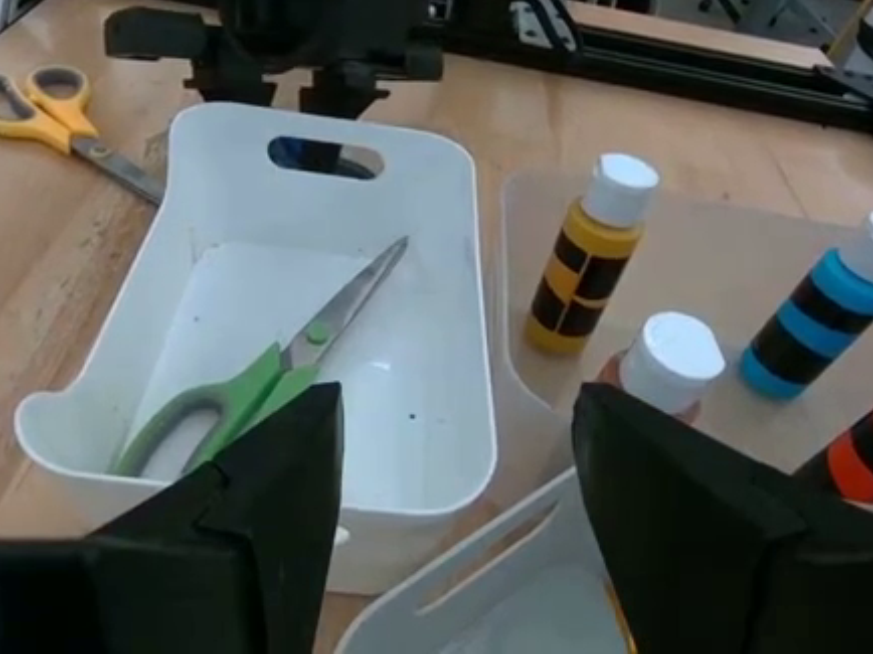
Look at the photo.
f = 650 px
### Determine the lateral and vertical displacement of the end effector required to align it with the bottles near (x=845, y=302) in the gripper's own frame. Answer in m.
0.187 metres right; 0.047 metres down.

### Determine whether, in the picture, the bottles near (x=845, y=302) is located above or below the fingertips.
Above.

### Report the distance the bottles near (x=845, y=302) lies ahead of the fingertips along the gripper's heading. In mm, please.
168 millimetres.

